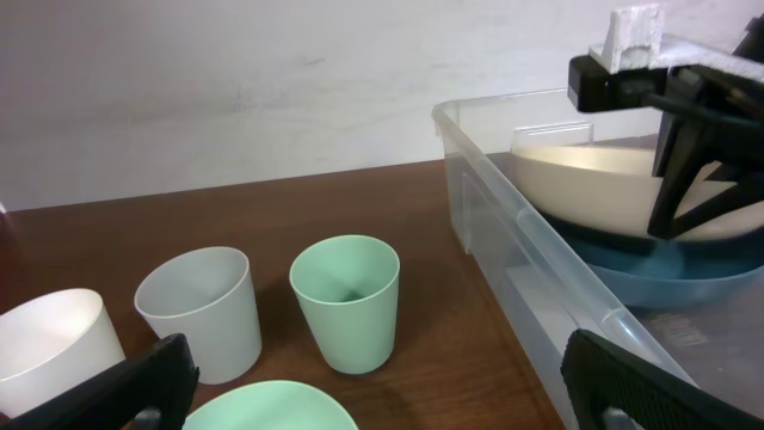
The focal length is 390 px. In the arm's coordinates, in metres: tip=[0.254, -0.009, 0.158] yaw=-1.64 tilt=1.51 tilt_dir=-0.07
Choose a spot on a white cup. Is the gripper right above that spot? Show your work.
White cup: pixel (195, 296)
Where the gripper would land: below the image
Gap right in the image ≈ -0.161 m
Gap up in the image ≈ 0.171 m
Image right, in the arm's axes = (cos(yaw), sin(yaw)) = (cos(-1.64), sin(-1.64)) = (-0.069, -0.998)
Image up, in the arm's axes = (-sin(yaw), cos(yaw)) = (0.998, -0.069)
Move = gap right × image right + gap up × image up = -0.161 × (-0.069, -0.998) + 0.171 × (0.998, -0.069) = (0.182, 0.149) m
Goal = tip + move = (0.254, -0.009) + (0.182, 0.149) = (0.436, 0.140) m
Distance to move = √(0.182² + 0.149²) = 0.235 m
Lined up (within 0.02 m)? 0.235 ≥ 0.02, so no
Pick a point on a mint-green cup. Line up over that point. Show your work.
Mint-green cup: pixel (346, 269)
Where the gripper would land: below the image
Gap right in the image ≈ -0.039 m
Gap up in the image ≈ 0.186 m
Image right, in the arm's axes = (cos(yaw), sin(yaw)) = (cos(-1.64), sin(-1.64)) = (-0.069, -0.998)
Image up, in the arm's axes = (-sin(yaw), cos(yaw)) = (0.998, -0.069)
Move = gap right × image right + gap up × image up = -0.039 × (-0.069, -0.998) + 0.186 × (0.998, -0.069) = (0.188, 0.026) m
Goal = tip + move = (0.254, -0.009) + (0.188, 0.026) = (0.442, 0.017) m
Distance to move = √(0.188² + 0.026²) = 0.190 m
Lined up before the move (within 0.02 m)? 0.190 ≥ 0.02, so no
